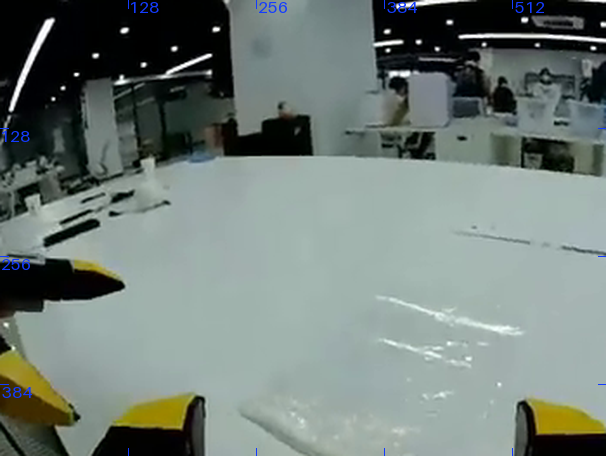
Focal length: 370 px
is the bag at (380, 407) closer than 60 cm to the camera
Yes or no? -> Yes.
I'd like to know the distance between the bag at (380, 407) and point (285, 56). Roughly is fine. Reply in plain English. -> Going straight from the bag at (380, 407) to point (285, 56) covers 288 cm.
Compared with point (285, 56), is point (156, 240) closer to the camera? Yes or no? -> Yes.
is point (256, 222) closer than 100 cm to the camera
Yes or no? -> Yes.
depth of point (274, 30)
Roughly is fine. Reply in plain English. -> From the viewpoint of this photo, point (274, 30) is 267 cm away.
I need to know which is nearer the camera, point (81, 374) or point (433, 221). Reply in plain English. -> Between point (81, 374) and point (433, 221), the one closer to the camera is point (81, 374).
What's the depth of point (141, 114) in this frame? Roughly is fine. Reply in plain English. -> From the lens, point (141, 114) is about 552 cm away.
